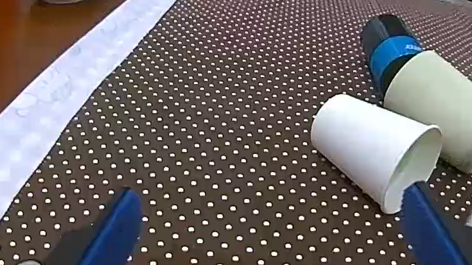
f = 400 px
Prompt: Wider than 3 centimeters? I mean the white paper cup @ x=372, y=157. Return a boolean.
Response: true

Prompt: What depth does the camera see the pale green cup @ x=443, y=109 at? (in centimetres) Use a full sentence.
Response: In this image, the depth of the pale green cup @ x=443, y=109 is roughly 31.7 centimeters.

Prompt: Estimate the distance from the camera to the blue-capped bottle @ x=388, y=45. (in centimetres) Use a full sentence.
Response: Along the camera's viewing axis, the blue-capped bottle @ x=388, y=45 is 41.3 centimeters out.

